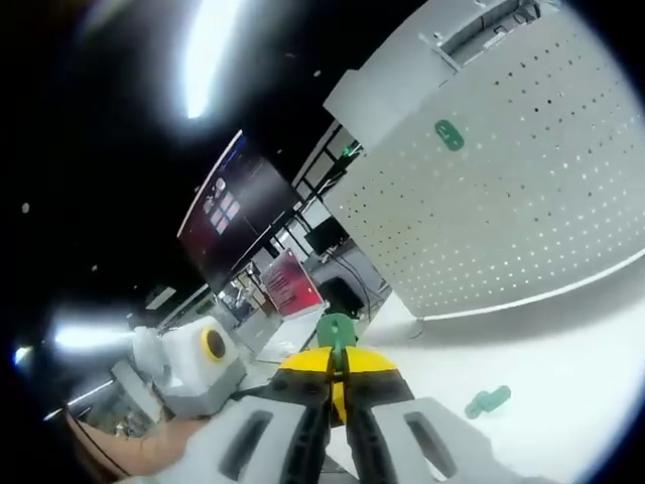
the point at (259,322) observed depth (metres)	4.04
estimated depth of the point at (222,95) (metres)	1.53
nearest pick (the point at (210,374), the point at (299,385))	point at (299,385)
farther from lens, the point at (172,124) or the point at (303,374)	point at (172,124)
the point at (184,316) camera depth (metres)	4.80
